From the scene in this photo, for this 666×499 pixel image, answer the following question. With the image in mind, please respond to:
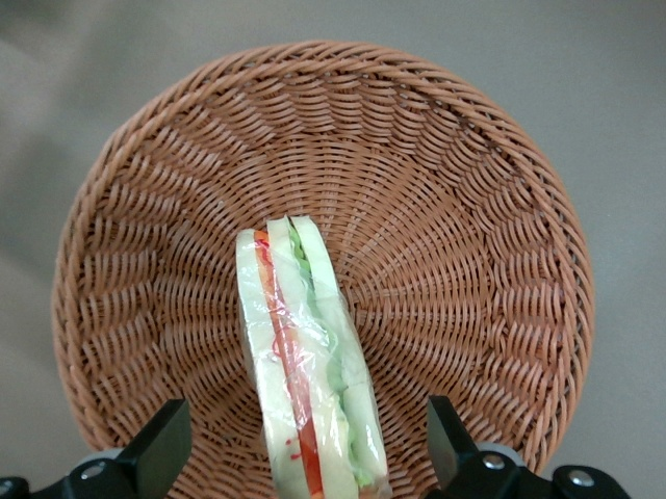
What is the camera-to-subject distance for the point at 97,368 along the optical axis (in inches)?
9.03

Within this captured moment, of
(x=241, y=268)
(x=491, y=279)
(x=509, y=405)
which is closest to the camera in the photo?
(x=241, y=268)

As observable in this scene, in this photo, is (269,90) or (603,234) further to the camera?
(603,234)

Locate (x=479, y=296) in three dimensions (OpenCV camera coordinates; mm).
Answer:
(92, 26, 258)

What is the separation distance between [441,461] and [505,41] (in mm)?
259

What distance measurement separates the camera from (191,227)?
0.26m

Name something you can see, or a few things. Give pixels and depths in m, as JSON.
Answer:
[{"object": "basket", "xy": [458, 208], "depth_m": 0.256}, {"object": "sandwich", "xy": [307, 364], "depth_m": 0.178}]

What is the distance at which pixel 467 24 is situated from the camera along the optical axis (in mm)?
262

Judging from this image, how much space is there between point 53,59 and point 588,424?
43.5 cm

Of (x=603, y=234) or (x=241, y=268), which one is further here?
(x=603, y=234)

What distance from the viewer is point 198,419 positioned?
0.862 ft

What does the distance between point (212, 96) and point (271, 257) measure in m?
0.09

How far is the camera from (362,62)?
0.21 meters

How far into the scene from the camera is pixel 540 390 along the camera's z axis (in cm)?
22.5

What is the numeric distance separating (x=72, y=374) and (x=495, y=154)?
0.26m

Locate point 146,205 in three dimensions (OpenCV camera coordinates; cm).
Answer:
(-11.2, -3.0, 23.7)

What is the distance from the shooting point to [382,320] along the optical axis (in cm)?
25.9

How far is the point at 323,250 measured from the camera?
8.58 inches
